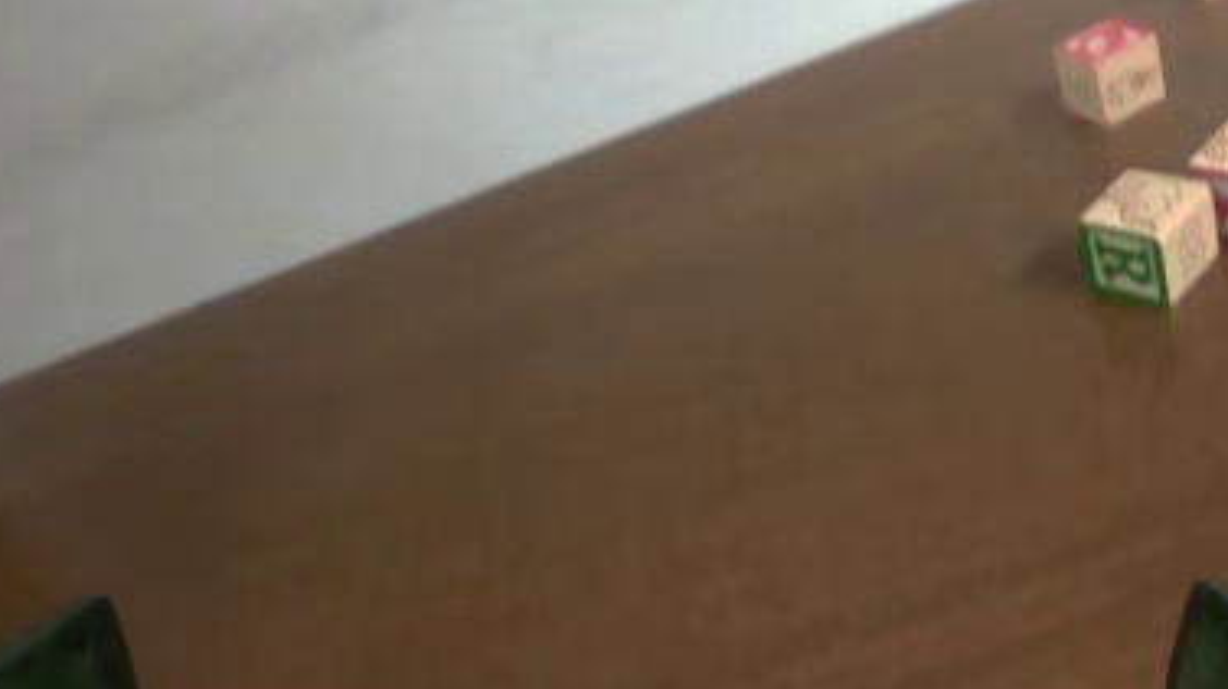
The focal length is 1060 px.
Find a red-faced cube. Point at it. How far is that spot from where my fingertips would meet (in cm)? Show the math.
Where the fingertips would meet: pixel (647, 645), depth ≈ 9.5 cm
Red-faced cube: pixel (1108, 73), depth ≈ 43.0 cm
Forward = object depth - fingertip depth = 43.0 - 9.5 = 33.5 cm
Right of the fingertips ≈ 18.4 cm
Down from the fingertips ≈ -11.4 cm
Straight-line distance = √(forward² + right² + down²) = √(33.5² + 18.4² + (-11.4)²) = 39.9 cm
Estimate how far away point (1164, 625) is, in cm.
25.9
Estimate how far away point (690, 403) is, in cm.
40.0
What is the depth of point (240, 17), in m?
0.576
